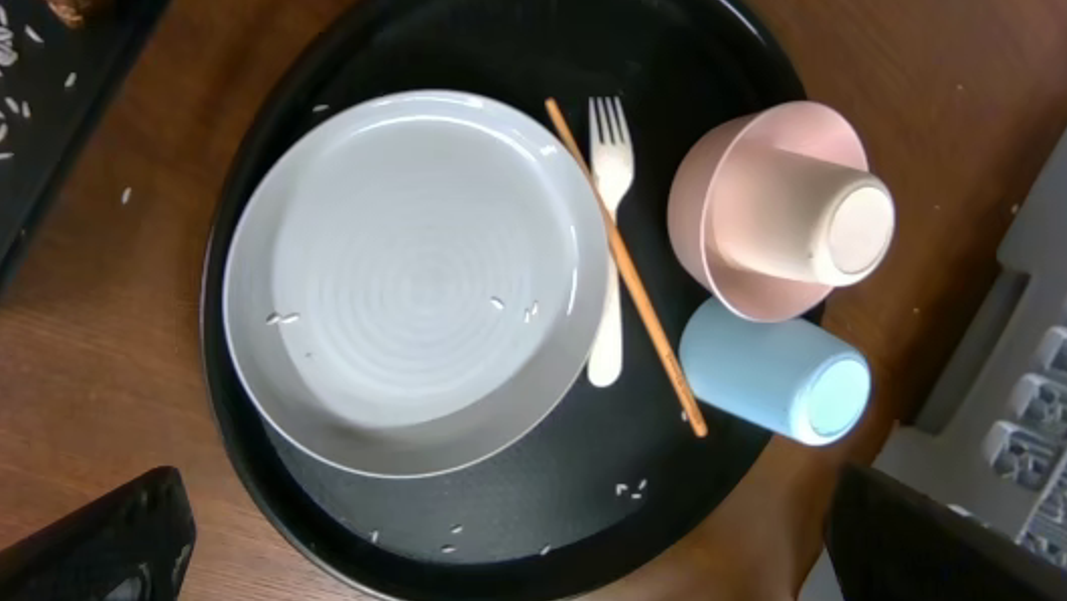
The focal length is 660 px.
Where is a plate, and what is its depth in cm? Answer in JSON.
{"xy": [416, 263], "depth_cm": 32.1}
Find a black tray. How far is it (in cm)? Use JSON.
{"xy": [563, 15], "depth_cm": 32.3}
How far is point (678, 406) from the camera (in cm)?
41.7
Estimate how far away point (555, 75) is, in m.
0.328
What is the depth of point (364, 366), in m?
0.322
